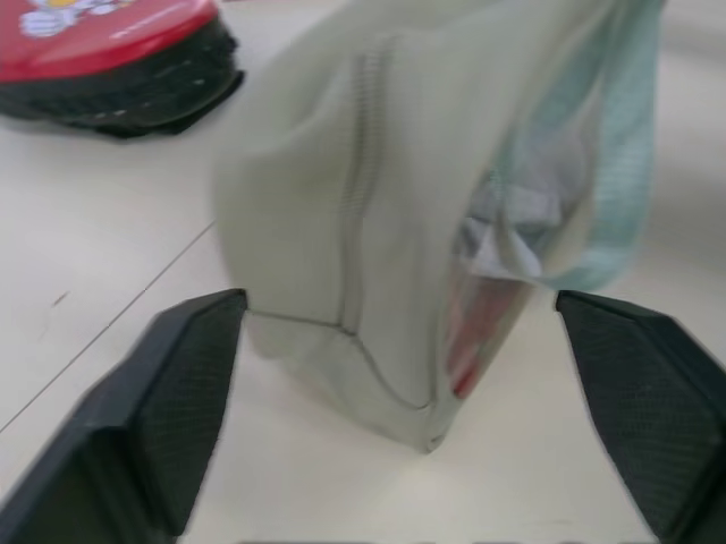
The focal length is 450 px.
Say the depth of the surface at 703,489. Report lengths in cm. about 6.1 centimeters
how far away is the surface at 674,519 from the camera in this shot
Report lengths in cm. about 6.5 centimeters
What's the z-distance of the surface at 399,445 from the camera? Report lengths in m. about 0.198 meters
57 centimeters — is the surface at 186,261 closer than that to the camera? yep
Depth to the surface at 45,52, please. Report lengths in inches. about 11.7 inches
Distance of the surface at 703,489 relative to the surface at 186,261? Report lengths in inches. about 10.4 inches
